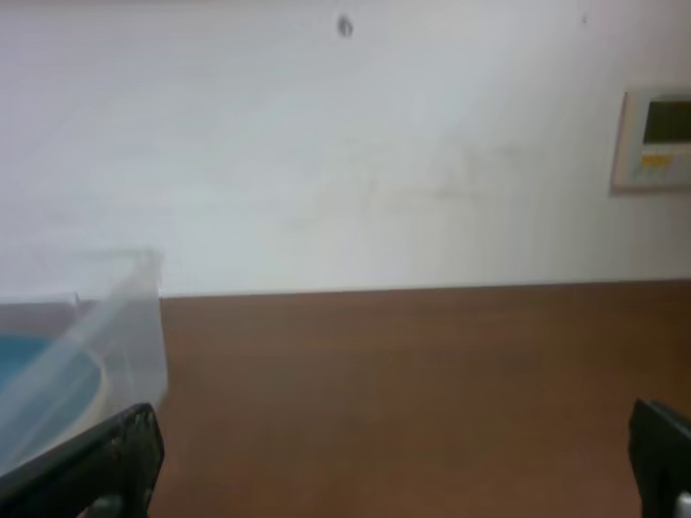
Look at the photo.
Tell me the distance between the camera and the spot at 487,251. In millimetres, please. Tell me briefly.
630 millimeters from the camera.
So is the spot at 468,196 further from the camera than 900 millimeters, would you say?
no
Which of the two, the spot at 91,478 or the spot at 588,405, is further from the camera? Answer in a sentence.
The spot at 588,405 is further.
Camera-to-spot at 225,449 range, in millimetres? Tell me briefly.
Depth: 394 millimeters.
please estimate depth for the spot at 683,442
In millimetres, please. Tell me briefly.
72 millimeters, roughly.
In the actual world, the spot at 468,196 is how far from the spot at 91,478, in millimetres? Answer in a sentence.
The distance is about 573 millimeters.
